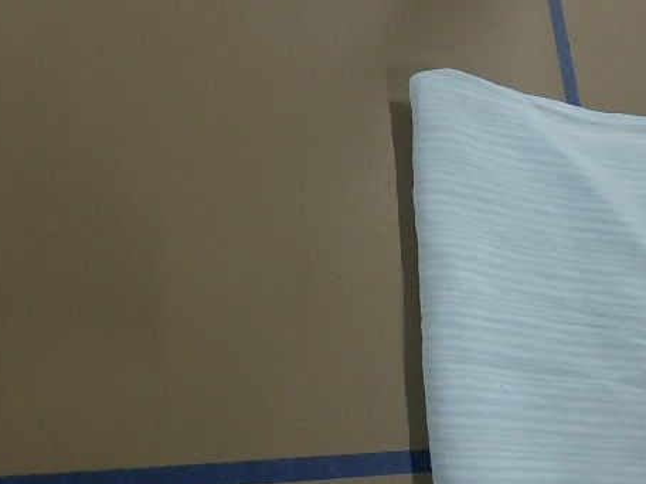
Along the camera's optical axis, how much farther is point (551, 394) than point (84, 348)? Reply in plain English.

Around 4.8 cm, I think.

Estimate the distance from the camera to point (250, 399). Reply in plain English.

Estimated at 29.5 cm.

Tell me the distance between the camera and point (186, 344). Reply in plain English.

Close to 29.5 cm.

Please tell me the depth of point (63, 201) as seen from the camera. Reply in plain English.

29.9 cm.

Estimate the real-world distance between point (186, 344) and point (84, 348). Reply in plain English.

My estimate is 4.2 cm.

